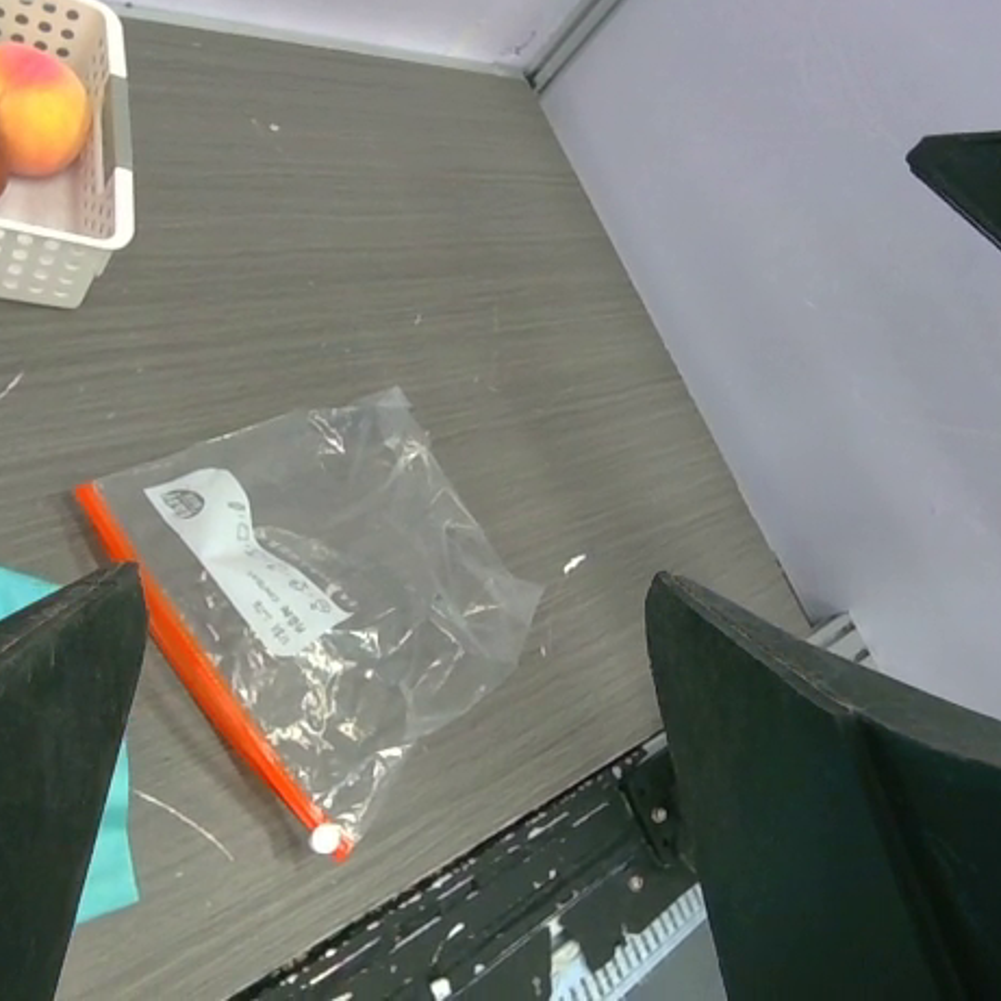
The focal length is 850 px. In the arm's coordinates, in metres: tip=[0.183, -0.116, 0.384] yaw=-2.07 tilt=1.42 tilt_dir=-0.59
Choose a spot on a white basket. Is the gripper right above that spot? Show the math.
White basket: pixel (46, 239)
Going straight down, the gripper lands at: (22, 823)
Offset right in the picture ≈ -0.067 m (measured parallel to the ground, though from here the point appears right of the landing spot)
Offset up in the picture ≈ 0.301 m
Picture right, in the arm's axes = (cos(yaw), sin(yaw)) = (cos(-2.07), sin(-2.07)) = (-0.479, -0.878)
Picture up, in the arm's axes = (-sin(yaw), cos(yaw)) = (0.878, -0.479)
Move = offset right × picture right + offset up × picture up = -0.067 × (-0.479, -0.878) + 0.301 × (0.878, -0.479) = (0.296, -0.085) m
Goal = tip + move = (0.183, -0.116) + (0.296, -0.085) = (0.479, -0.201) m
Length of the move = √(0.296² + (-0.085)²) = 0.308 m
Lined up (within 0.02 m)? 0.308 ≥ 0.02, so no
